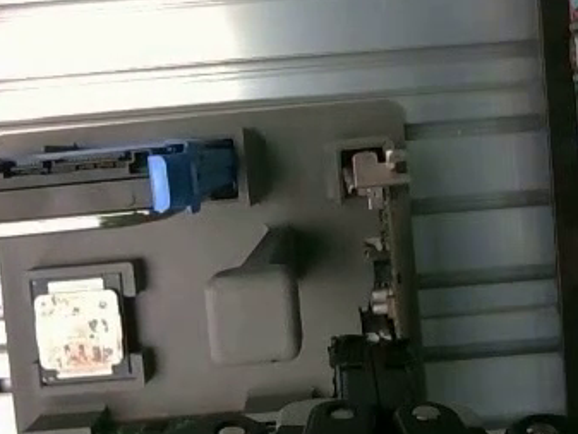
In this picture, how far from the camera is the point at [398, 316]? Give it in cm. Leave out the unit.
28.1
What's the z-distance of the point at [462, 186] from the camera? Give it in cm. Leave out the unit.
35.3
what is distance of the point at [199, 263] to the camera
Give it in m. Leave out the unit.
0.361
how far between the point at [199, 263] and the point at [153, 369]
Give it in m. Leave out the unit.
0.061
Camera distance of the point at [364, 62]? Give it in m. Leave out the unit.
0.349
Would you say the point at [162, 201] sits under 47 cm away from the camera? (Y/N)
Y
